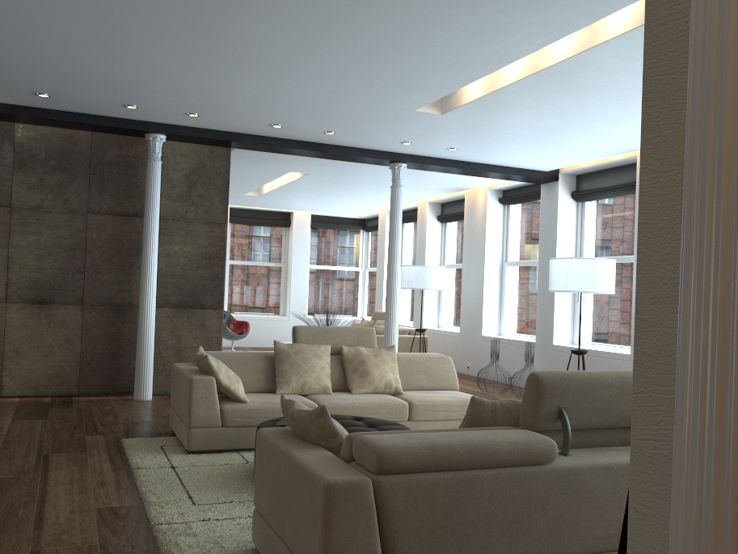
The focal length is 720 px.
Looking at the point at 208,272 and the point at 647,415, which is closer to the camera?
the point at 647,415

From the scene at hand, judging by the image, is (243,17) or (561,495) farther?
(243,17)

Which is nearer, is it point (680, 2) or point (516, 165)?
point (680, 2)

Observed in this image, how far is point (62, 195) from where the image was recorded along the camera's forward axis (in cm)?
771

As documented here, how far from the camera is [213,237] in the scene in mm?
8348

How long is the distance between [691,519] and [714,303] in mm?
274

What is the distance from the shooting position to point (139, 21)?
187 inches

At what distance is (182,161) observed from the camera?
8.21m

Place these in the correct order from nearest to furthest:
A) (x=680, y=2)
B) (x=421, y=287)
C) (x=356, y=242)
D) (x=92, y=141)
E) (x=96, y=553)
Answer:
(x=680, y=2)
(x=96, y=553)
(x=92, y=141)
(x=421, y=287)
(x=356, y=242)

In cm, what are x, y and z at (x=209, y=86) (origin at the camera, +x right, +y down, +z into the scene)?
(-139, -166, 625)

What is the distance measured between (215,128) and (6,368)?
3370 mm

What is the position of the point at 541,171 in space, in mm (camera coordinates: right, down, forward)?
(2306, -1419, 9626)

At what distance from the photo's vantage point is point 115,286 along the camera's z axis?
792cm

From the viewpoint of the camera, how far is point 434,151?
28.4 ft

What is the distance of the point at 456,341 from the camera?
39.6 ft

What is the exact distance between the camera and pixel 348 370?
625 centimetres

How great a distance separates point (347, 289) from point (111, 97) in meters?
10.3

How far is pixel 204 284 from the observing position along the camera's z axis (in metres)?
8.30

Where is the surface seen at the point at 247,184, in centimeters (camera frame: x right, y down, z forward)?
(-203, -154, 1200)

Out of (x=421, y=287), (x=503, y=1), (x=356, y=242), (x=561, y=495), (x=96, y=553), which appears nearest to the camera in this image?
(x=561, y=495)

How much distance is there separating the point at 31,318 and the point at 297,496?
586 cm

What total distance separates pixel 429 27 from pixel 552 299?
5.81m

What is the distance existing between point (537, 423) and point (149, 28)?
145 inches
